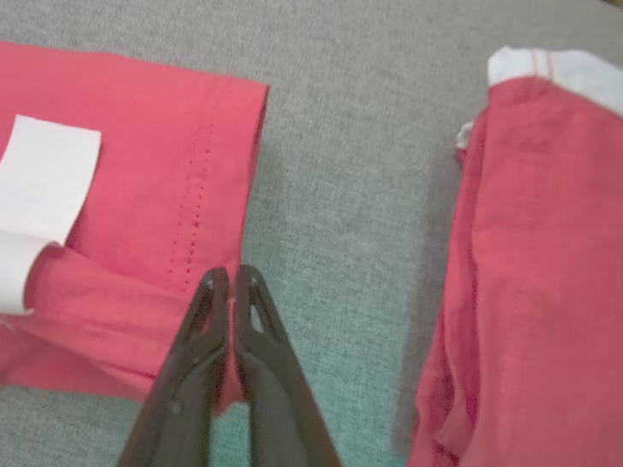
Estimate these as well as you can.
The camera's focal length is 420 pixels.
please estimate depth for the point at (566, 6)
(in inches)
About 10 inches.
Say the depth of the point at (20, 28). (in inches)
Depth: 6 inches.
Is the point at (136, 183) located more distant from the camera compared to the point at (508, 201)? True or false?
False.
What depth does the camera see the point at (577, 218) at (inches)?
Looks like 5 inches.
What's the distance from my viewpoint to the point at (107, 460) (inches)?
It's 4 inches away.
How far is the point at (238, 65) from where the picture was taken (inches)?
Close to 7 inches.
